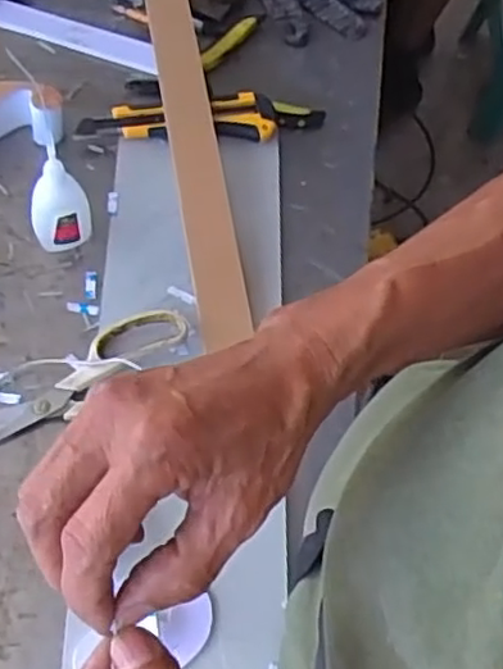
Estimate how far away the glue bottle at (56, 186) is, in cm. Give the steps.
Edges: (43, 89), (43, 248)
Real size ≈ 11.7 cm
Size in pixels = 248 − 89 = 159 px
Focal length ≈ 790 px
Depth = focal length × real size / size in pixels = 790 × 11.7 / 159 = 58.1 cm
